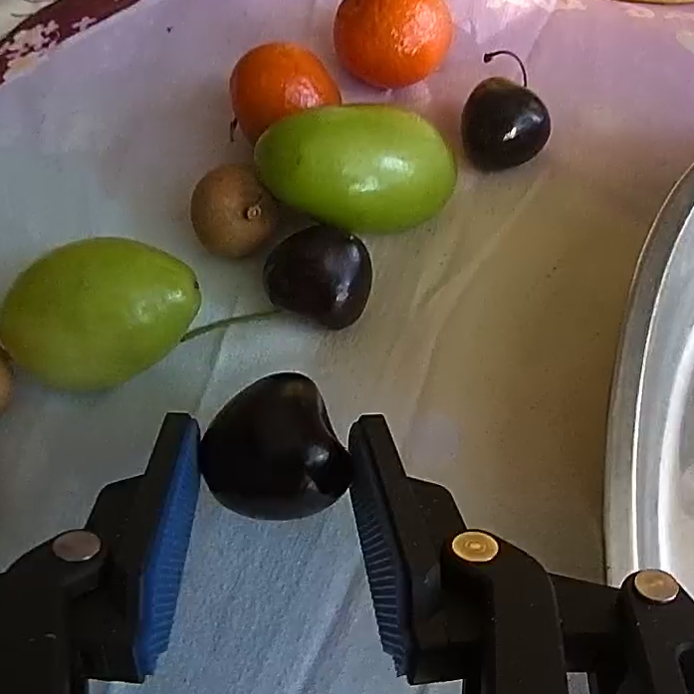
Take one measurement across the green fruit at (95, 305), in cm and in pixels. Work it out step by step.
Actual span ≈ 3.7 cm
Edge pixels: (58, 248), (139, 371)
Span in pixels = √((139 - 58)² + (371 - 248)²) = 147 px
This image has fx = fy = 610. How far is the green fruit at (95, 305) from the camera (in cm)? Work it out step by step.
Distance = focal length · actual span / span in pixels = 610 · 3.7 / 147 = 15.4 cm
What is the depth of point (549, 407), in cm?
13.8
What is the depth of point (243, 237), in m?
0.16
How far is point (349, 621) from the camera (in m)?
0.12
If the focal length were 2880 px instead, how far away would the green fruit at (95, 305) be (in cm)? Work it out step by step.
Distance = focal length · actual span / span in pixels = 2880 · 3.7 / 147 = 72.5 cm
